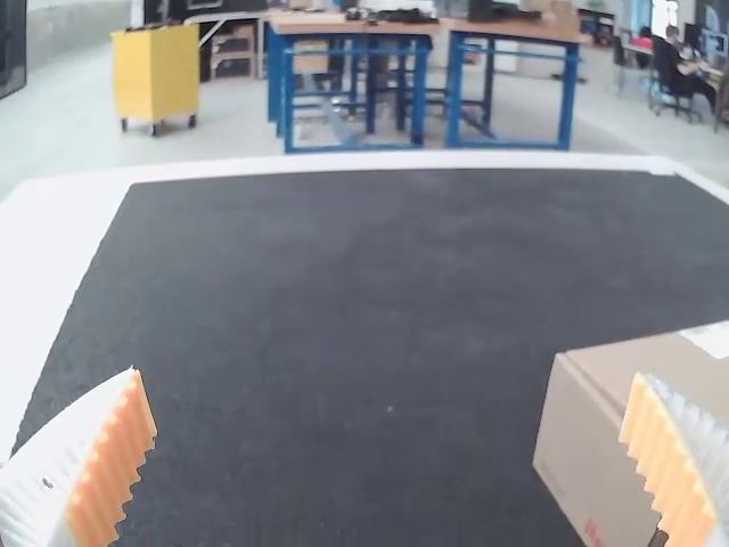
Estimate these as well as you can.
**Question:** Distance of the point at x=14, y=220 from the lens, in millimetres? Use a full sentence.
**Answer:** The distance between the lens and the point at x=14, y=220 is 772 mm.

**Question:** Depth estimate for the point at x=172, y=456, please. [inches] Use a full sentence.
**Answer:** The point at x=172, y=456 appears at a camera distance of 15.1 in.

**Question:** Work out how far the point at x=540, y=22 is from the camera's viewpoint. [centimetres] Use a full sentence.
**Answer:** Along the camera's viewing axis, the point at x=540, y=22 is 285.2 cm out.

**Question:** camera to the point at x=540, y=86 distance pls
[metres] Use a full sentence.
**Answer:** The depth of the point at x=540, y=86 is 5.997 m.

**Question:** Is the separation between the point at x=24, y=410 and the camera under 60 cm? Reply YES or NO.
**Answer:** YES

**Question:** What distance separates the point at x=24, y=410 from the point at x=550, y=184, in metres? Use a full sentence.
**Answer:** The point at x=24, y=410 and the point at x=550, y=184 are 0.836 m apart.

